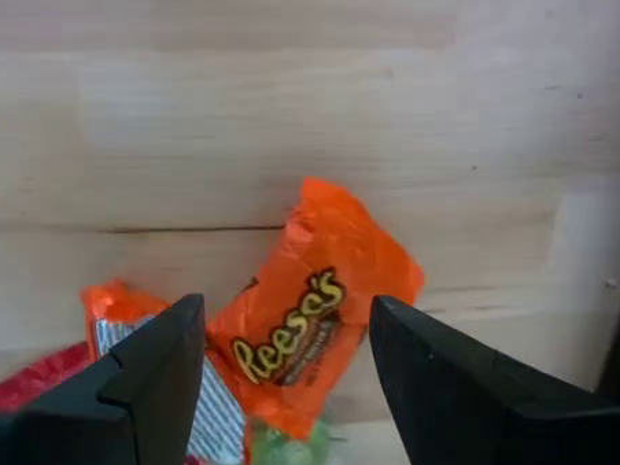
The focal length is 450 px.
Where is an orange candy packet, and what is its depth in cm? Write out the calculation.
Location: (288, 331)
Edge pixels: (245, 412), (373, 220)
Span in the image = sqrt((373 - 245)^2 + (412 - 220)^2) = 231 px
Real span ≈ 6.8 cm
Distance = focal length * real span / span in the image = 450 * 6.8 / 231 = 13.2 cm
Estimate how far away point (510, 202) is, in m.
0.141
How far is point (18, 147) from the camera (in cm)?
12.0
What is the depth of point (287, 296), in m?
0.120
